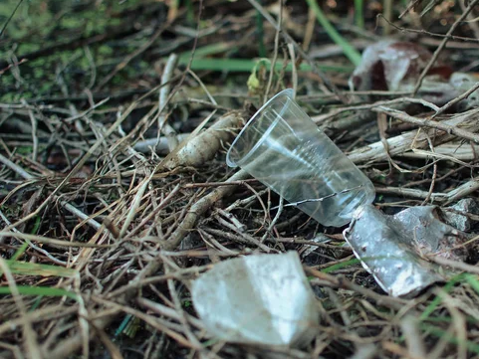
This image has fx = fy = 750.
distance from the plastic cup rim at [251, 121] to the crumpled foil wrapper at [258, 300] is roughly 0.140 meters
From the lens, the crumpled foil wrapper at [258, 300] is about 0.415 meters away.
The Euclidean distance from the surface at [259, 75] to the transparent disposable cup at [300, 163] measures 0.135 meters.
